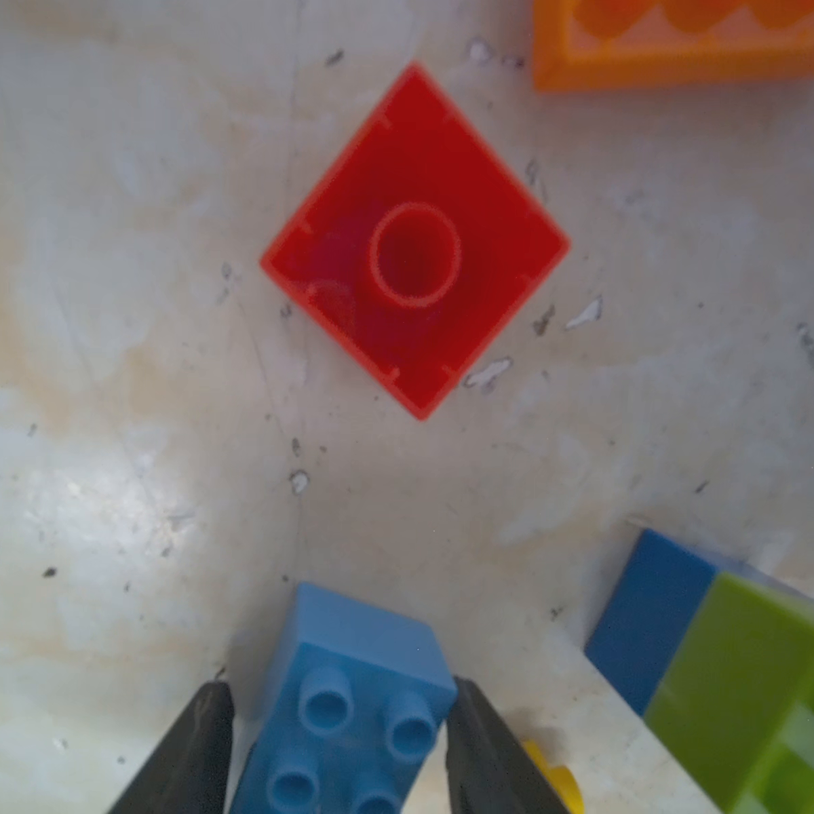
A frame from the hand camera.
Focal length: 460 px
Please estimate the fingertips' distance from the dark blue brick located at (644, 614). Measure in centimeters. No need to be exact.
6
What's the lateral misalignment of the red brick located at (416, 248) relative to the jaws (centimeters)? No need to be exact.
right by 1
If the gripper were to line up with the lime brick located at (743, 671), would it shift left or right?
right
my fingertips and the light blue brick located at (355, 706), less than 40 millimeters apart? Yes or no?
yes
